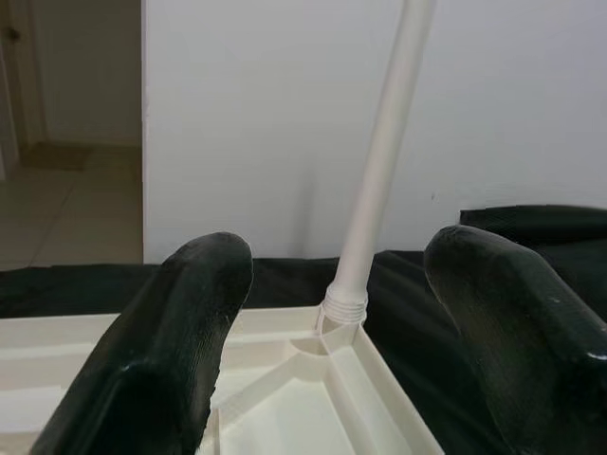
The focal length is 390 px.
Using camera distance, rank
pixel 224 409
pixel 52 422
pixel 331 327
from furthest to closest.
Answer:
pixel 331 327 > pixel 224 409 > pixel 52 422

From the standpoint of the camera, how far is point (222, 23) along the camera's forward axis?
48.6 cm

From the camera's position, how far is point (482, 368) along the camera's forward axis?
0.251 ft

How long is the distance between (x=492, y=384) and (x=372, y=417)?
28.6 centimetres

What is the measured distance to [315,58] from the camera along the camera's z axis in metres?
0.527

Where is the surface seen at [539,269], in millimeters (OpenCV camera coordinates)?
(41, 7, 70)

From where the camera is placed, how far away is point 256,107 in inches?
20.85

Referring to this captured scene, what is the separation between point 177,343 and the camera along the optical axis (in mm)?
61

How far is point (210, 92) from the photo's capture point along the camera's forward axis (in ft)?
1.669

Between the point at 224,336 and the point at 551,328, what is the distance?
0.201 feet

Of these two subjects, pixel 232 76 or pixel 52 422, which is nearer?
pixel 52 422

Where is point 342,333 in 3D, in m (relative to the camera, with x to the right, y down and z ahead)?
(0.035, 0.107, 0.400)

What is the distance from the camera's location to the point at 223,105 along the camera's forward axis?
0.518 metres

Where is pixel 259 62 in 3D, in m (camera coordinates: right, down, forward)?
(-0.065, -0.220, 0.513)

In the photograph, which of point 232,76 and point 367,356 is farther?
point 232,76

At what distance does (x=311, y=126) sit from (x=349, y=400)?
36.6 cm

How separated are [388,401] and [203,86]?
42.5 centimetres

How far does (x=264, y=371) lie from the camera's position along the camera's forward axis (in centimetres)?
36.3

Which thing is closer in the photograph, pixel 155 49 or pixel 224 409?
pixel 224 409

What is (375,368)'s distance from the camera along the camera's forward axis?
36.7cm

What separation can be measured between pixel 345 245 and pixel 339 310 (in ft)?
0.220

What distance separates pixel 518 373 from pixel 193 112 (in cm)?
51.3

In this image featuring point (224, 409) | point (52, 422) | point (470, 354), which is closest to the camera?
point (52, 422)
